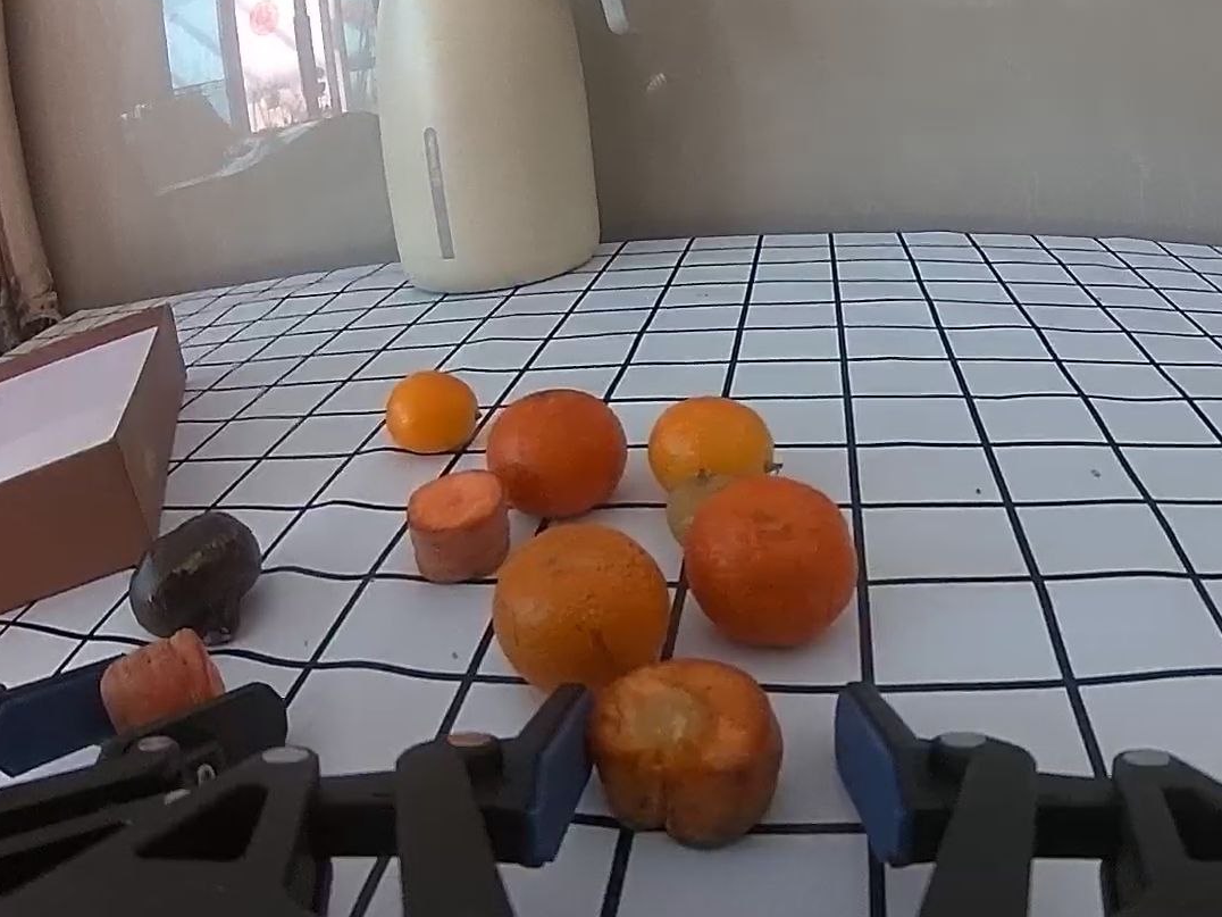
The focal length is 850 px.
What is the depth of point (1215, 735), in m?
0.159
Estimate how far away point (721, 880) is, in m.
0.144
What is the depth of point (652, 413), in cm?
32.1
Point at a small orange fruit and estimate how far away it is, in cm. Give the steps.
Position in the image: (578, 599)
Edge pixels: (500, 643), (659, 568)
Apparent size = √((659 − 500)² + (643 − 568)²) = 176 px
Actual size ≈ 3.8 cm
Depth = focal length × actual size / apparent size = 850 × 3.8 / 176 = 18.4 cm
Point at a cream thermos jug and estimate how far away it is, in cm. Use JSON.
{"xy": [484, 101], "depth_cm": 43.3}
